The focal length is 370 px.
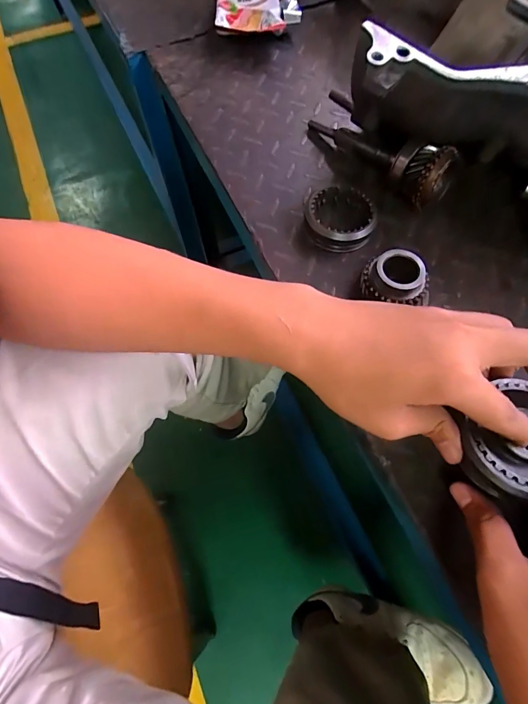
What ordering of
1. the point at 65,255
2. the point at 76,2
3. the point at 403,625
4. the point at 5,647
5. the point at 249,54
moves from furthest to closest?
1. the point at 76,2
2. the point at 403,625
3. the point at 249,54
4. the point at 5,647
5. the point at 65,255

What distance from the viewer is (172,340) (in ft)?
0.83

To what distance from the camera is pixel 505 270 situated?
1.156ft

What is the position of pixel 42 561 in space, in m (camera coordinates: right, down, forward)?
(-0.228, 0.216, 0.378)

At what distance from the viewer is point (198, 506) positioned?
0.90 metres

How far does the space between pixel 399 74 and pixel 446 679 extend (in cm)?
70.7

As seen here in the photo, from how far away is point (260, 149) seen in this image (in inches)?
16.16

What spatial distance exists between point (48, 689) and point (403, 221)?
0.55m

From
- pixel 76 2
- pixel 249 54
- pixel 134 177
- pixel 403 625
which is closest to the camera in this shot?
pixel 249 54

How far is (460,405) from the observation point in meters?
0.21

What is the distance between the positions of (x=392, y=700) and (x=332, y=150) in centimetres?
57.0

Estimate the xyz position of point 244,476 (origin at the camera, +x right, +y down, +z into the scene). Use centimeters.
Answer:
(-4.7, 31.2, 91.5)

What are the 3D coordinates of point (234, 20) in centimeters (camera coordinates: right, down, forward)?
(-3.8, -43.4, 47.9)

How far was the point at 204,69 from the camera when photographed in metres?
0.46

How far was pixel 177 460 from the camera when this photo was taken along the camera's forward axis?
0.91 metres

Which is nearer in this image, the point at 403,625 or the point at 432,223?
the point at 432,223

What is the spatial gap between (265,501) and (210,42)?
880mm

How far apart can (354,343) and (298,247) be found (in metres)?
0.17

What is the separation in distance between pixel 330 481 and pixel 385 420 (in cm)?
71.0

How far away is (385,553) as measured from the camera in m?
0.78

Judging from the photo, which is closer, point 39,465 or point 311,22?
point 39,465

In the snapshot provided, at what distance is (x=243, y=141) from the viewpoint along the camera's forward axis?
416 mm

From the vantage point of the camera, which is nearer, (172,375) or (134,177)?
(172,375)
